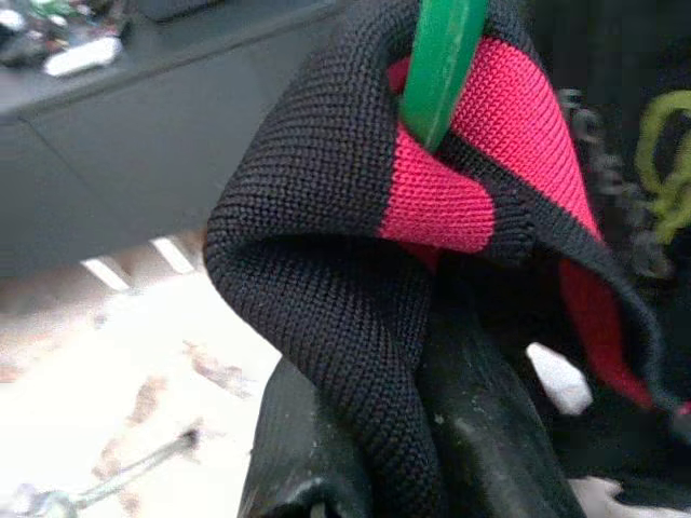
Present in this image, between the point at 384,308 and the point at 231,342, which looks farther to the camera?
the point at 231,342

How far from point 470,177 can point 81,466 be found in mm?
1012

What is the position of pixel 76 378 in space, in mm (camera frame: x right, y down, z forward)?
(-608, 263, 967)

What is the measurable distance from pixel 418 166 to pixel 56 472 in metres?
1.05

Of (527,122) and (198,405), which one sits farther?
(198,405)

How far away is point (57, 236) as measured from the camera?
0.84 meters

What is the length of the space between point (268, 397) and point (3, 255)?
1029 mm

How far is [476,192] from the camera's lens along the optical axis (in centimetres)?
5.8

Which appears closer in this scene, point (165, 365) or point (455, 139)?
point (455, 139)

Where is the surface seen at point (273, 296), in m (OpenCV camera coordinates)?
(-0.010, 0.005, 0.057)

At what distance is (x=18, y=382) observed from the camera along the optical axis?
3.298 ft

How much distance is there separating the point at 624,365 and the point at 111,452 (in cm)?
97.1

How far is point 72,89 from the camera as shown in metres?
0.61

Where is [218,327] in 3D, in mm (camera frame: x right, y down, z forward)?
(-285, 148, 954)

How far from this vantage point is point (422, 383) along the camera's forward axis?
6.2 centimetres

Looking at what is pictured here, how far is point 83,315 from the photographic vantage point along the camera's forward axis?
109.3cm

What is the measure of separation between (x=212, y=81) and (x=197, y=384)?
58.1cm

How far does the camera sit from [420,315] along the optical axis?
6.6 cm

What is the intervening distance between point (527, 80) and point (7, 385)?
1.29 m

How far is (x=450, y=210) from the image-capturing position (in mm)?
56

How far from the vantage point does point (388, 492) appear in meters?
0.05
